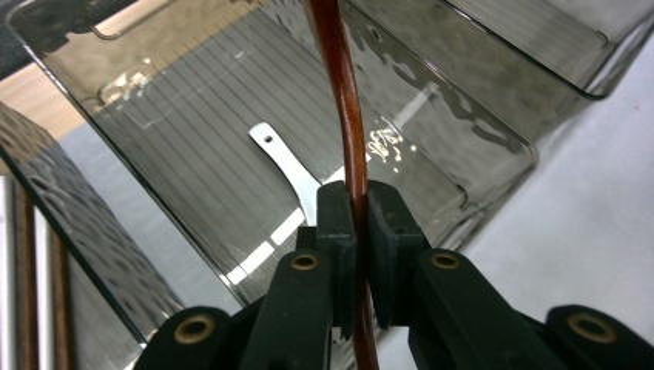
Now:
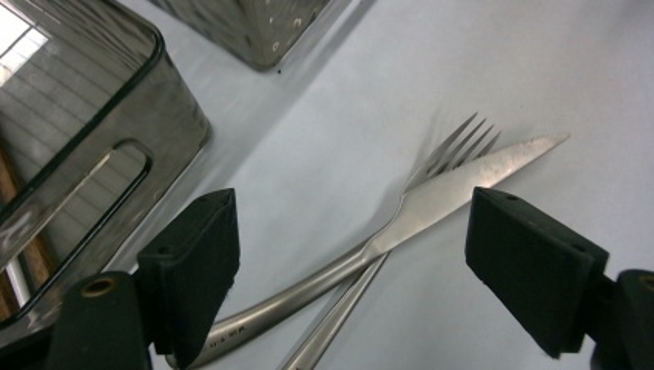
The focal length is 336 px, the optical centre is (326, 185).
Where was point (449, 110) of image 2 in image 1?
out of view
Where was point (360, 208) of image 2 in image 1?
out of view
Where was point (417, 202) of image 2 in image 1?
out of view
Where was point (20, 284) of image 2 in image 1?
out of view
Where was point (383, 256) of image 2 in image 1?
out of view
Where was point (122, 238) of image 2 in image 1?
out of view
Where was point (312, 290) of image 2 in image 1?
out of view
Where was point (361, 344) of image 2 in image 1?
out of view
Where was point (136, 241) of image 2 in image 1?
out of view
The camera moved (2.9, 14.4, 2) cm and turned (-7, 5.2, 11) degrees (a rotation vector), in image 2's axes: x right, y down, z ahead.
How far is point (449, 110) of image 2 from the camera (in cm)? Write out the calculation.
Match in image 1: out of view, so can't triangulate
Depth by eye ≈ 19.8 cm
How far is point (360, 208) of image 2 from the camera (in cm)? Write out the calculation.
Match in image 1: out of view, so can't triangulate
Depth by eye ≈ 18.3 cm
